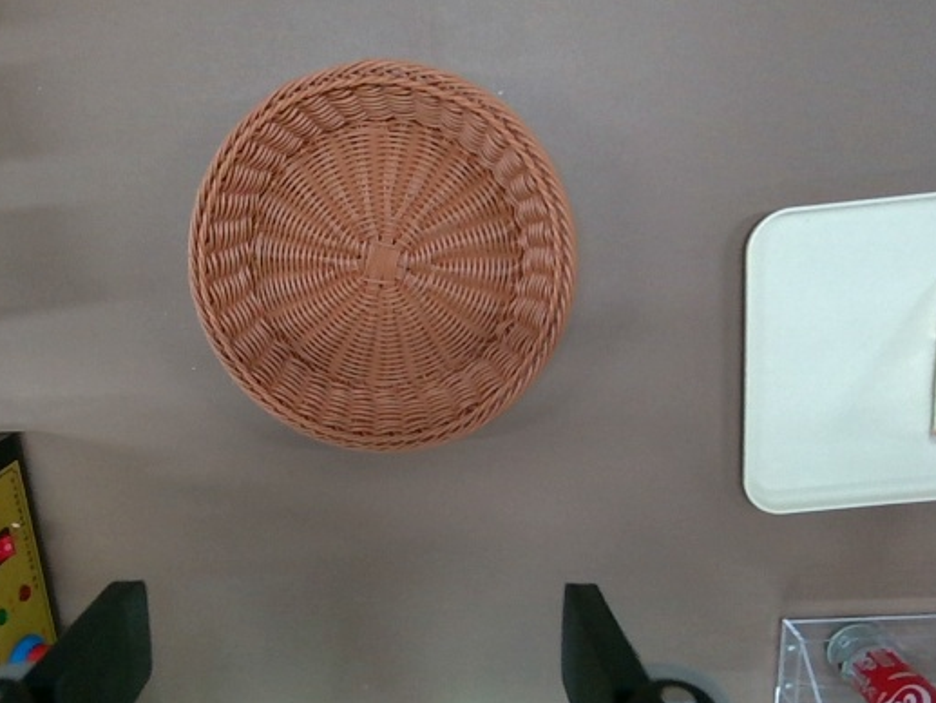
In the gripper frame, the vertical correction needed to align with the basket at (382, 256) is 7.4 centimetres up.
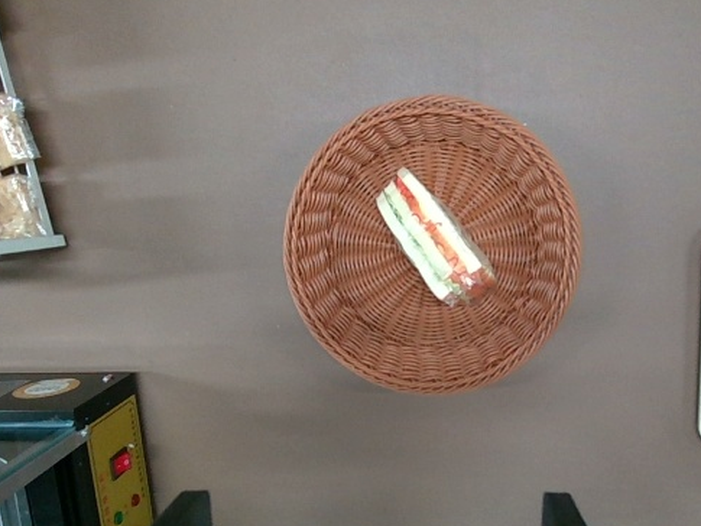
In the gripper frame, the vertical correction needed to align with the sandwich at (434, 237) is 6.9 centimetres up.
